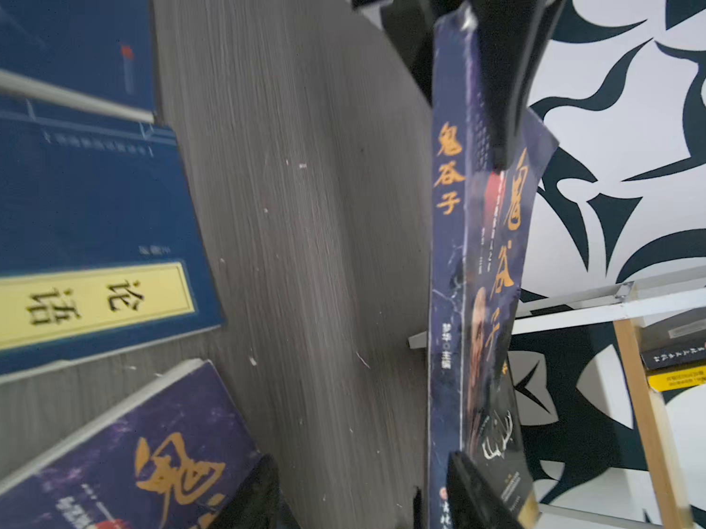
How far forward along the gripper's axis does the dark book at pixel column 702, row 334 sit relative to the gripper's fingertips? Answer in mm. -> 117
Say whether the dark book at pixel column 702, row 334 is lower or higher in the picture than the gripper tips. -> higher
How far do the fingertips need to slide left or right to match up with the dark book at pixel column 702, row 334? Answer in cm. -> 23.4 right
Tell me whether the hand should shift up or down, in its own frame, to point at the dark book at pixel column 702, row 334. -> down
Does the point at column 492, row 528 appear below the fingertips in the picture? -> yes
